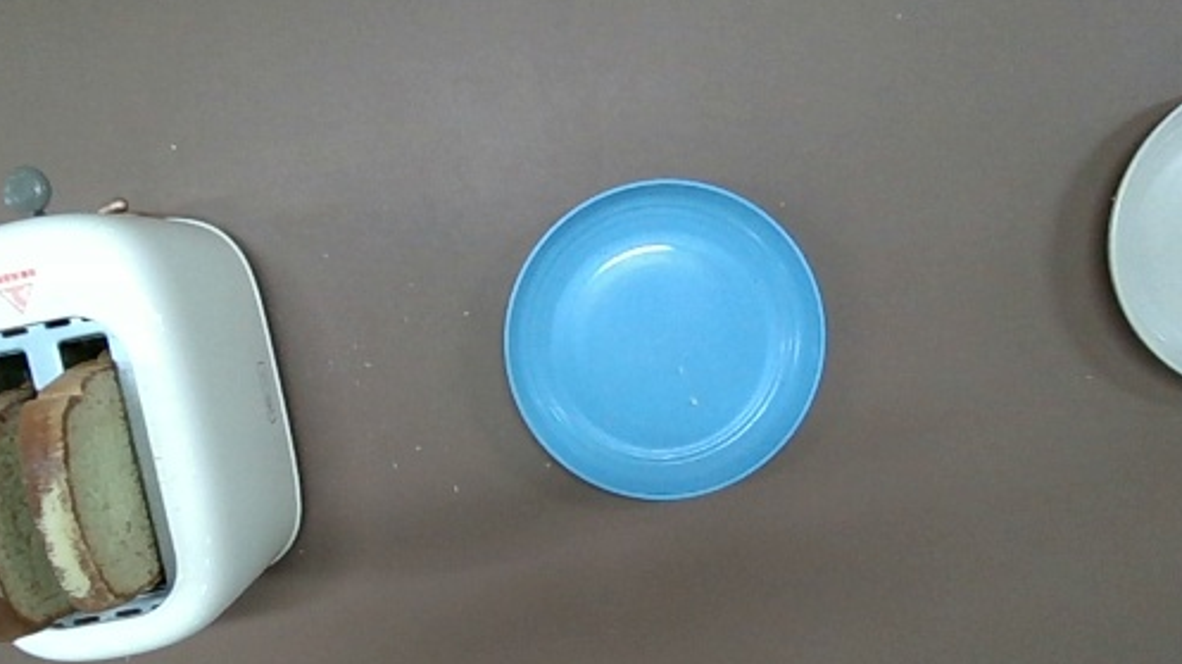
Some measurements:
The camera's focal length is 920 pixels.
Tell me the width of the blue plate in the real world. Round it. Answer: 20 centimeters
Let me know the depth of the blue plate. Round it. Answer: 59 centimeters
